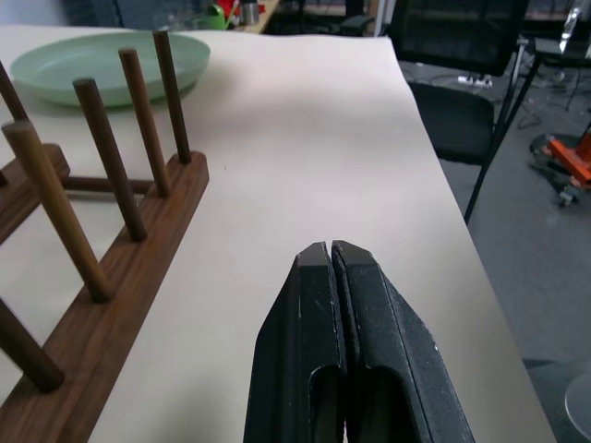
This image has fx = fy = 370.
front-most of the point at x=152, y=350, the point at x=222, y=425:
point at x=222, y=425
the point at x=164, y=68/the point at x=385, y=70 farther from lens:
point at x=385, y=70
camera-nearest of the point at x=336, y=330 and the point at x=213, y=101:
point at x=336, y=330
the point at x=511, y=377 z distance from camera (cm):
15
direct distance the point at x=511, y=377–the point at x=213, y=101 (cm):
32
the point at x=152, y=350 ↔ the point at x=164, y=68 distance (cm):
15
